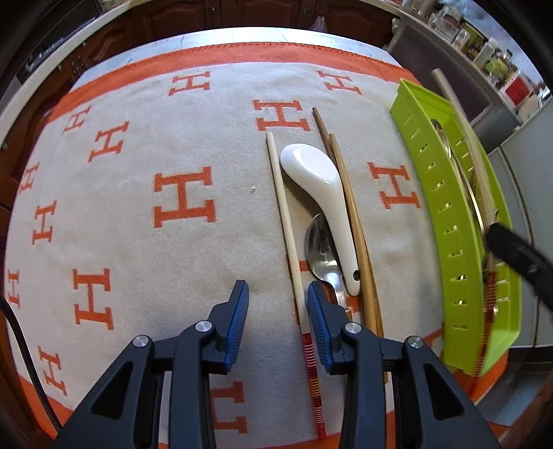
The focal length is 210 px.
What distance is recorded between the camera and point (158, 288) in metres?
0.124

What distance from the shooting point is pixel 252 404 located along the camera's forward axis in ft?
0.353

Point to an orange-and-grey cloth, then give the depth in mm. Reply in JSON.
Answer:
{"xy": [138, 173], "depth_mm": 145}

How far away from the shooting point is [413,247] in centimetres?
15.1

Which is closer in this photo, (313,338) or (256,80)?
(313,338)

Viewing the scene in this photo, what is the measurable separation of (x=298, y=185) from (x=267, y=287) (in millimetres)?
76

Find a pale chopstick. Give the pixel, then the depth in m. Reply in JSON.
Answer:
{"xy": [290, 235], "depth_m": 0.140}

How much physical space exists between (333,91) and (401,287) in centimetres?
21.3

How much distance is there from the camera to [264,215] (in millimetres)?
145

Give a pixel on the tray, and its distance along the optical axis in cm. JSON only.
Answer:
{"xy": [442, 207], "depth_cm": 14.3}

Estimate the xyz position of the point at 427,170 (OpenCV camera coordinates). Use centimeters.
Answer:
(14.6, -6.1, 15.9)

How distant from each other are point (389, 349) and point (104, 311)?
0.589 feet

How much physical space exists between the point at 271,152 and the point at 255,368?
156 millimetres

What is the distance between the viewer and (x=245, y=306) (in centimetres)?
11.1

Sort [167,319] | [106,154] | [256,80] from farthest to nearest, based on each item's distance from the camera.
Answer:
[256,80] > [106,154] > [167,319]

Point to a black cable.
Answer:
[18,332]

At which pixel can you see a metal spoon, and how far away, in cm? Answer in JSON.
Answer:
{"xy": [321, 252], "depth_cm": 13.6}

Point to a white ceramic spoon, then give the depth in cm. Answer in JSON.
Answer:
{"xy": [321, 193], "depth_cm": 13.6}

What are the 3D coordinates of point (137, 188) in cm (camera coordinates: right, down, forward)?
(-11.0, -3.7, 14.1)

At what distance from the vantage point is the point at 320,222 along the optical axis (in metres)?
0.138

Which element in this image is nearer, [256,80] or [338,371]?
[338,371]

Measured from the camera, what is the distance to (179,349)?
64 mm

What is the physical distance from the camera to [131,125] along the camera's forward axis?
6.25 inches
